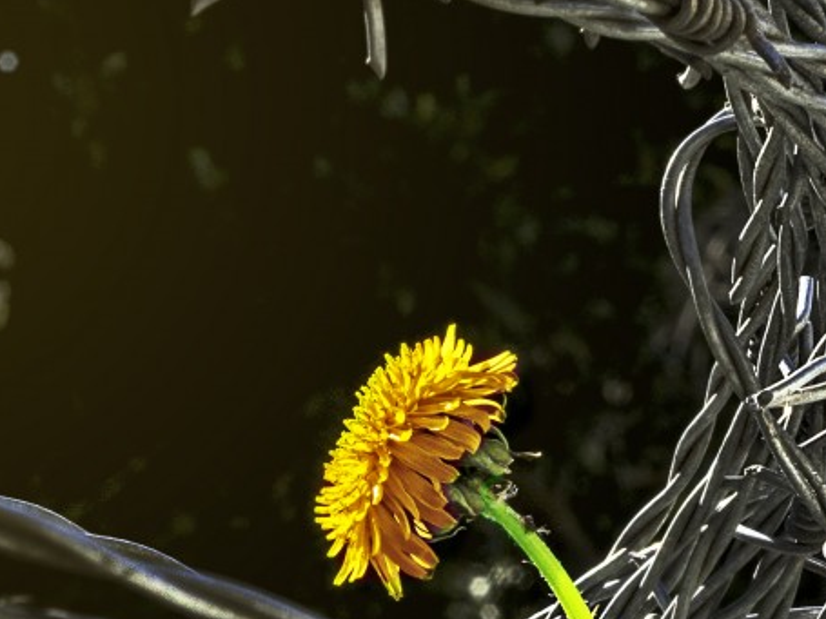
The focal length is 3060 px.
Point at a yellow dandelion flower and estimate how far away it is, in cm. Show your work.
Location: (407, 456)
Edges: (344, 581), (463, 340)
Apparent span = sqrt((463 - 344)^2 + (581 - 340)^2) = 269 px
Actual span ≈ 3.9 cm
Depth = focal length * actual span / apparent span = 3060 * 3.9 / 269 = 44.4 cm
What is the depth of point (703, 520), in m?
0.513
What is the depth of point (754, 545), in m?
0.513
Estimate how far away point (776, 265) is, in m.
0.521
